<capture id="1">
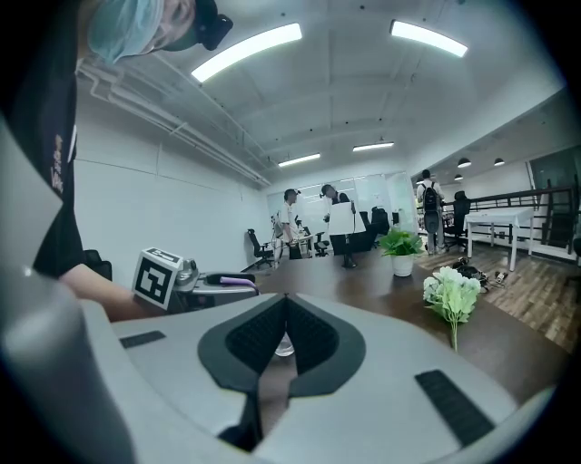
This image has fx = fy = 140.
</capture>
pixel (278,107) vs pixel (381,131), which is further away pixel (381,131)
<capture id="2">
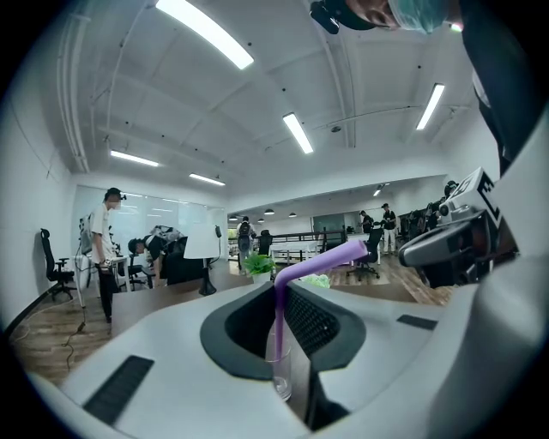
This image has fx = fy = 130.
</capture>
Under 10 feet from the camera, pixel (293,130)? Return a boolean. true
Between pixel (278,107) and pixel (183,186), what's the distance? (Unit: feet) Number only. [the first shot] 8.5
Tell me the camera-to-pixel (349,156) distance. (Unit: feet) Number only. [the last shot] 10.6
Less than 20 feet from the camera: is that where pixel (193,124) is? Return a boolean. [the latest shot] true
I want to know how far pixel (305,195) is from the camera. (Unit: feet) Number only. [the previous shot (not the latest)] 15.5
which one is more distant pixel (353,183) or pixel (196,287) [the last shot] pixel (353,183)
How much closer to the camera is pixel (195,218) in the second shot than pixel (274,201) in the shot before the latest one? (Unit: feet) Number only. 2.9
